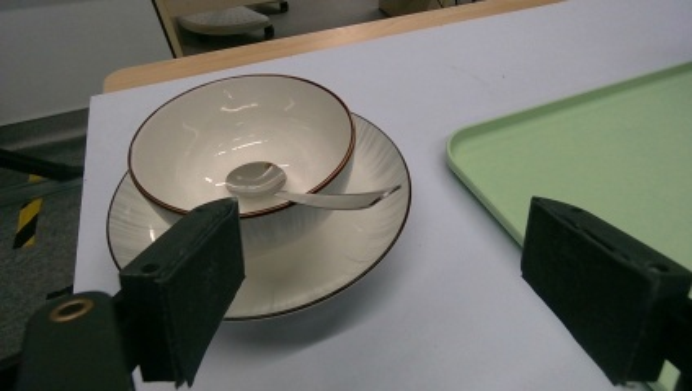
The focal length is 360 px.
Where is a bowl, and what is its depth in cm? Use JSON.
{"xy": [273, 118], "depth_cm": 22.1}
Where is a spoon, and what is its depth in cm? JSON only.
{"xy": [255, 180], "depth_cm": 21.4}
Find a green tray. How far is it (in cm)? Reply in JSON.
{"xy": [591, 150], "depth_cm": 28.0}
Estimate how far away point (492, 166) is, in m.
0.267
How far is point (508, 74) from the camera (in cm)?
36.5
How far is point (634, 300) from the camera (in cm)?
6.4
